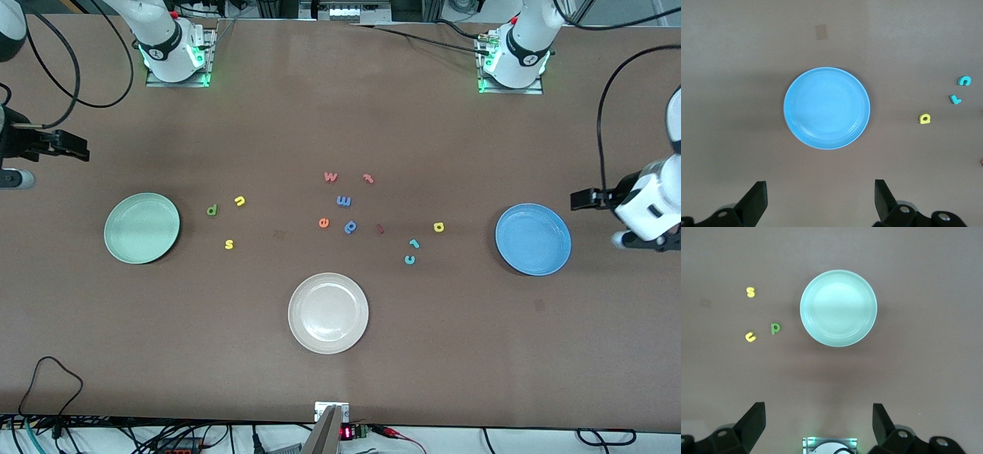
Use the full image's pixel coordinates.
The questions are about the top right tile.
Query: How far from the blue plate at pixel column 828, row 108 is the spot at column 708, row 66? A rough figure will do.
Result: About 286 mm, straight-line.
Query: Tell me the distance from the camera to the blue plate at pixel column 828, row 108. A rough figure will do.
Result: Depth: 439 mm.
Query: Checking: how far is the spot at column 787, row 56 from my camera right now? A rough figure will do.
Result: Roughly 403 mm.
